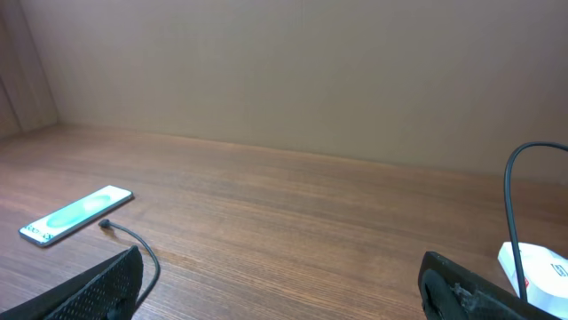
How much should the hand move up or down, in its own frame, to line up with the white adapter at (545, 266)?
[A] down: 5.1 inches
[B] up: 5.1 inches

[A] down: 5.1 inches

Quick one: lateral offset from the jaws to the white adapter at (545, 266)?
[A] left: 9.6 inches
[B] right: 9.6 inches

[B] right: 9.6 inches

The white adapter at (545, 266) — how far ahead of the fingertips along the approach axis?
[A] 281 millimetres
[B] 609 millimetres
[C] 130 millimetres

[C] 130 millimetres

